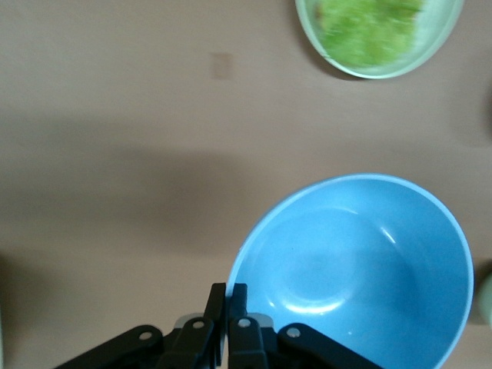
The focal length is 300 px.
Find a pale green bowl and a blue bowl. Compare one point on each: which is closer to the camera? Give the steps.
Pale green bowl: at (438, 17), depth ≈ 35.5 cm
Blue bowl: at (361, 257), depth ≈ 18.5 cm
Depths: 18.5 < 35.5
Closer to the camera: blue bowl
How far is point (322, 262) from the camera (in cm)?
18.6
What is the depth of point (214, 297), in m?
0.14
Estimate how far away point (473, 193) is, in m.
0.45
